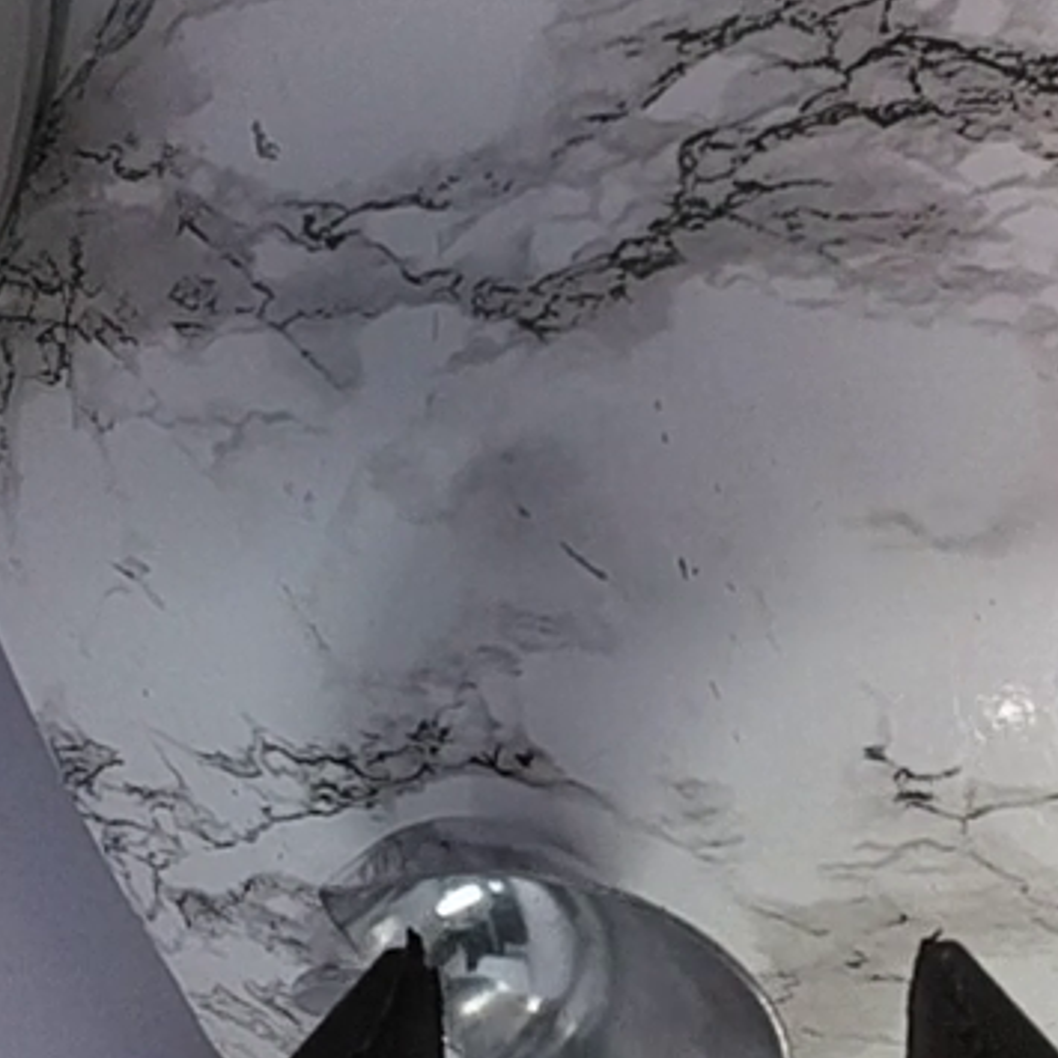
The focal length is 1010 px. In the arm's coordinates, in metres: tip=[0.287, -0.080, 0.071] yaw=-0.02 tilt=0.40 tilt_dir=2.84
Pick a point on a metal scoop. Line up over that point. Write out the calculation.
Metal scoop: pixel (585, 1023)
Spot straight below the gripper: (834, 687)
Offset right in the picture ≈ -0.045 m
Offset up in the picture ≈ -0.088 m
Picture right, in the arm's axes = (cos(yaw), sin(yaw)) = (cos(-0.02), sin(-0.02)) = (1.000, -0.020)
Picture up, in the arm's axes = (-sin(yaw), cos(yaw)) = (0.020, 1.000)
Move = offset right × picture right + offset up × picture up = -0.045 × (1.000, -0.020) + (-0.088) × (0.020, 1.000) = (-0.047, -0.087) m
Goal = tip + move = (0.287, -0.080) + (-0.047, -0.087) = (0.240, -0.167) m
Length of the move = √((-0.047)² + (-0.087)²) = 0.099 m
Lined up to begin with (within 0.02 m)? 0.099 ≥ 0.02, so no
